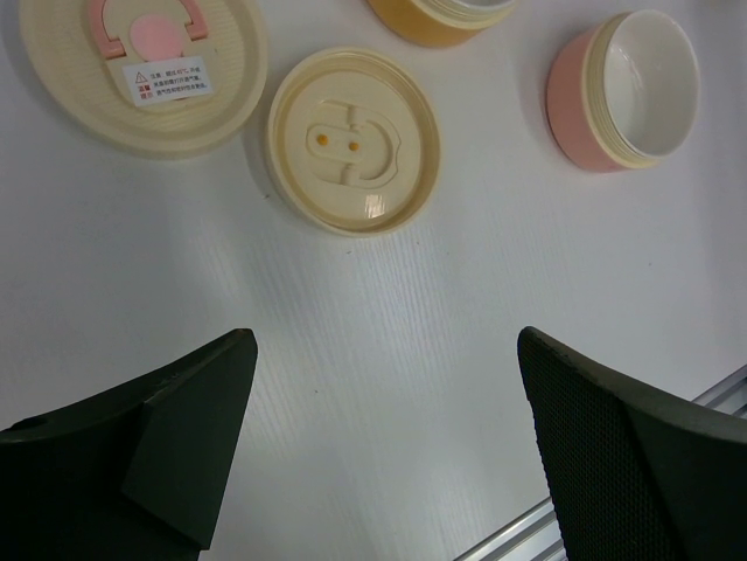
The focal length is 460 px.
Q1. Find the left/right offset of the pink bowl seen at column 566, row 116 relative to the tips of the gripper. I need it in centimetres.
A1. 13.9 cm to the right.

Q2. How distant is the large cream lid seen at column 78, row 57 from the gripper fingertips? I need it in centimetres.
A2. About 20.9 cm.

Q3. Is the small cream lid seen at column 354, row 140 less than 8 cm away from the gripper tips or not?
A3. No.

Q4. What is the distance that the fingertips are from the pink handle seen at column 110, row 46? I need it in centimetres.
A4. About 20.5 cm.

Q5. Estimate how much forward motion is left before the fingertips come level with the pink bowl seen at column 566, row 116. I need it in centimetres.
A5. About 23.8 cm.

